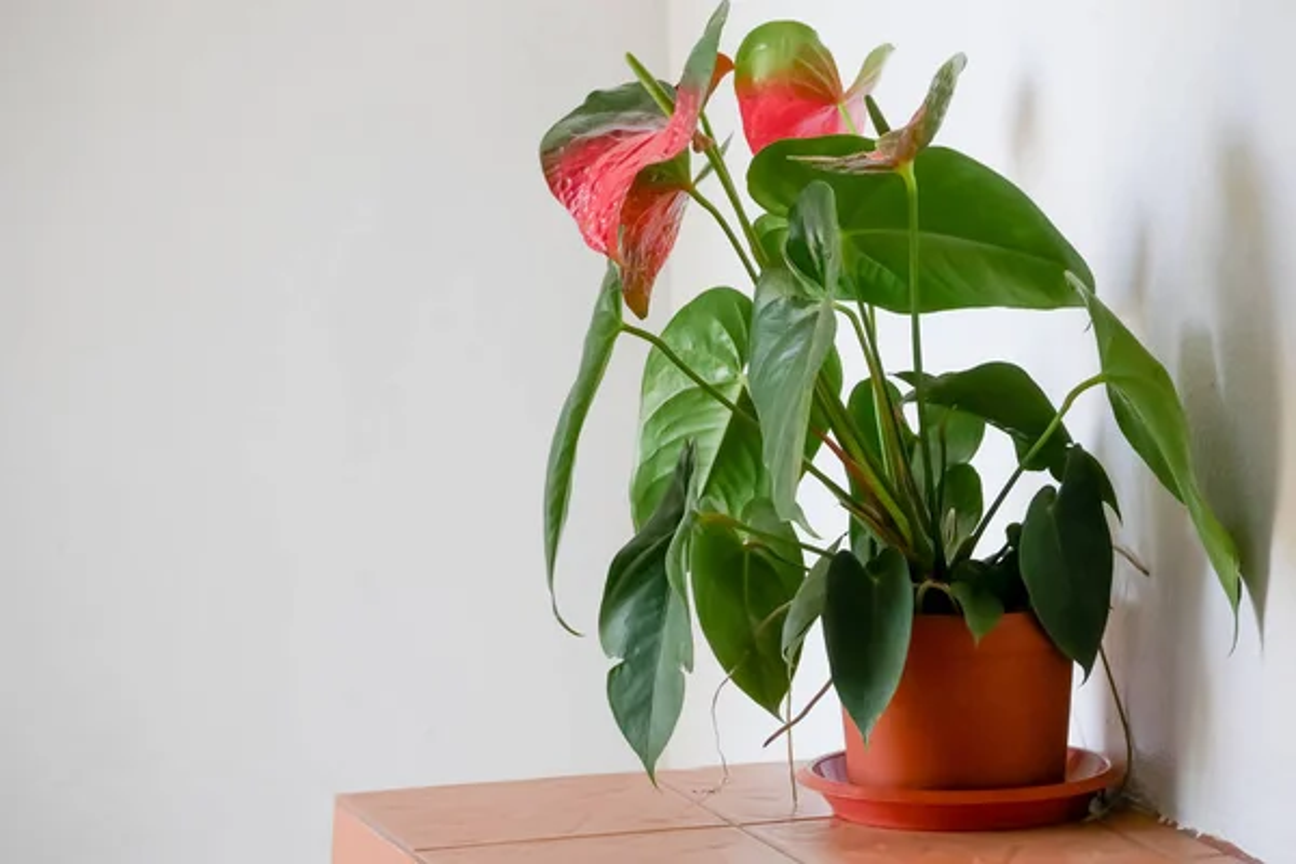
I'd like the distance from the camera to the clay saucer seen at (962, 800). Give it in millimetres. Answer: Close to 1283 mm.
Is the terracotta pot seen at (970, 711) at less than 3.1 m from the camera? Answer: yes
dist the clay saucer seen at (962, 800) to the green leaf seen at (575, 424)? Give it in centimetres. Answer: The distance is about 29.0 cm.
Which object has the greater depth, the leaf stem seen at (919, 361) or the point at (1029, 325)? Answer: The point at (1029, 325) lies farther out.
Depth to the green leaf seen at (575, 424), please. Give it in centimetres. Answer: About 128.8 cm.
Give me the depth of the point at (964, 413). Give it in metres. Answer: Maybe 1.376 m.
